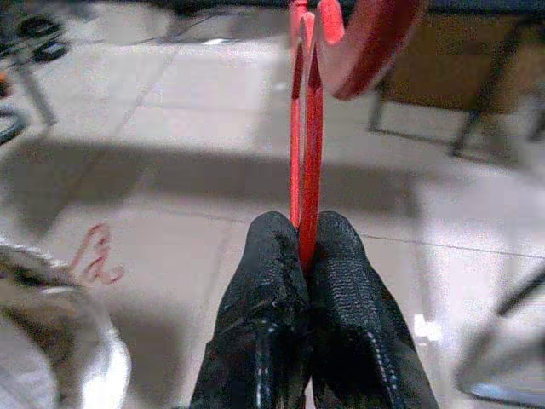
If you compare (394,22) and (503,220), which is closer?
(394,22)

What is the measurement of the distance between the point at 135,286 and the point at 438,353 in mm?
741

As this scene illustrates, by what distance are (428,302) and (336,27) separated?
89.4 cm

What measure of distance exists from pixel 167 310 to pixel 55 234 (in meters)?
0.446

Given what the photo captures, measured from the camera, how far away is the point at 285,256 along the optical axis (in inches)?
2.69

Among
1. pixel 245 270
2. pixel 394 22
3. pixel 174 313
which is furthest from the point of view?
pixel 174 313

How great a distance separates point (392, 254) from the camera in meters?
0.898

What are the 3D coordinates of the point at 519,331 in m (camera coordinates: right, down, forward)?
(0.560, 0.297, 0.780)

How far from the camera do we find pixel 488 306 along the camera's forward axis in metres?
0.813

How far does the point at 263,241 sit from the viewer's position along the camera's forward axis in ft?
0.238

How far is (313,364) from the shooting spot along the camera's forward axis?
0.063 metres

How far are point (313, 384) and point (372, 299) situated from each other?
20 mm

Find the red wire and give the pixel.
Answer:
[307, 154]

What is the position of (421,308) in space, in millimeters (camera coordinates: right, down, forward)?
(353, 258, 819)

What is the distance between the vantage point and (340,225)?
81 mm

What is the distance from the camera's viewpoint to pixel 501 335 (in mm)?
780

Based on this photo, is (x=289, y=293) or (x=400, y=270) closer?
(x=289, y=293)

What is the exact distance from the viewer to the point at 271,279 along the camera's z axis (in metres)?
0.062
